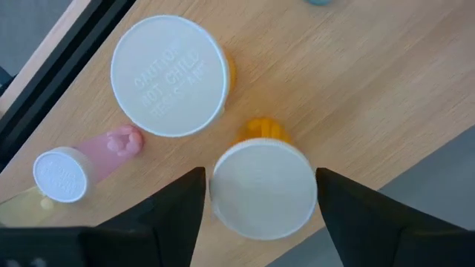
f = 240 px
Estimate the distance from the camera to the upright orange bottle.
4 inches
